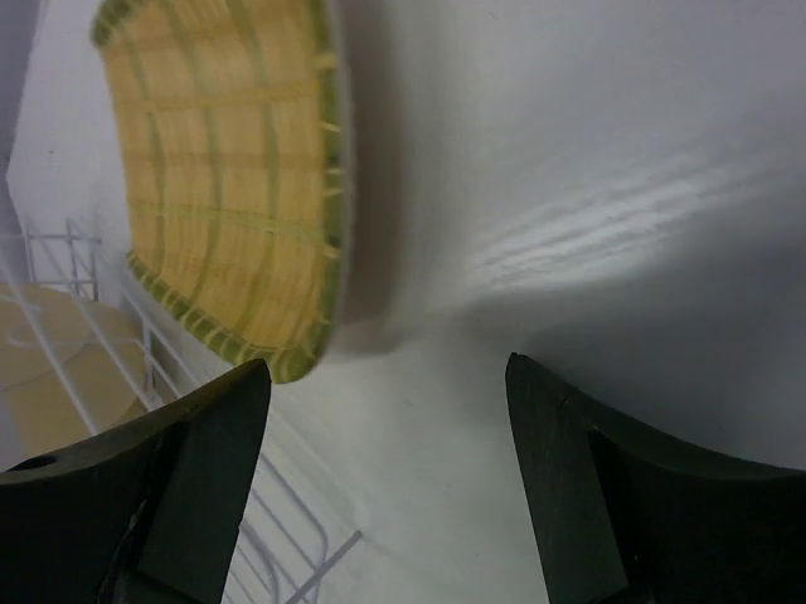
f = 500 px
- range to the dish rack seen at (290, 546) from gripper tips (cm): 19.0
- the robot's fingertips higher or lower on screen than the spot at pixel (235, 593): higher
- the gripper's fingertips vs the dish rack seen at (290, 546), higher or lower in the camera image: higher
